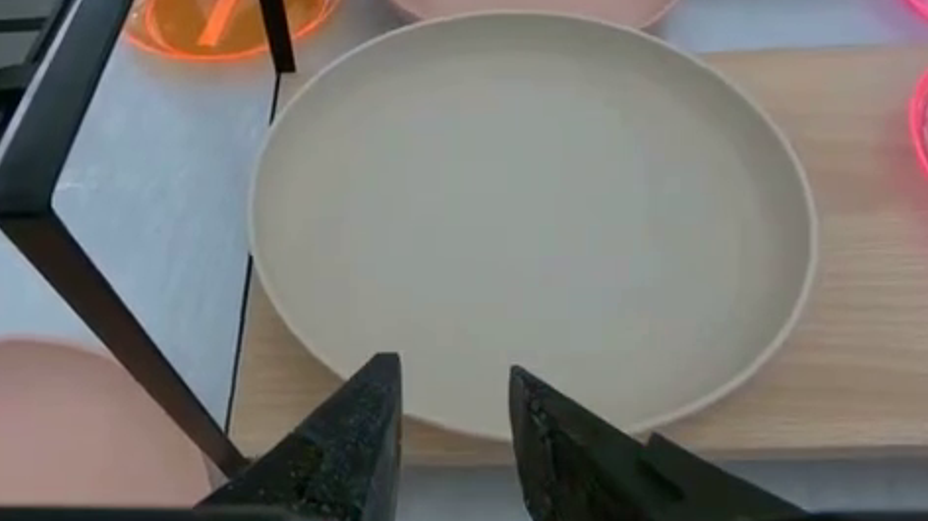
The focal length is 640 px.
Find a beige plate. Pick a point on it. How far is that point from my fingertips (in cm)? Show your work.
Where the fingertips would meet: at (443, 379), depth ≈ 10.9 cm
Beige plate: at (533, 219), depth ≈ 25.6 cm
Forward = object depth − fingertip depth = 25.6 − 10.9 = 14.7 cm
Right of the fingertips ≈ 5.0 cm
Down from the fingertips ≈ -3.9 cm
Distance = √(forward² + right² + down²) = √(14.7² + 5.0² + (-3.9)²) = 16.0 cm
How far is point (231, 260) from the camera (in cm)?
31.0
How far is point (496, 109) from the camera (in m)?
0.27
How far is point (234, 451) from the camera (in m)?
0.20
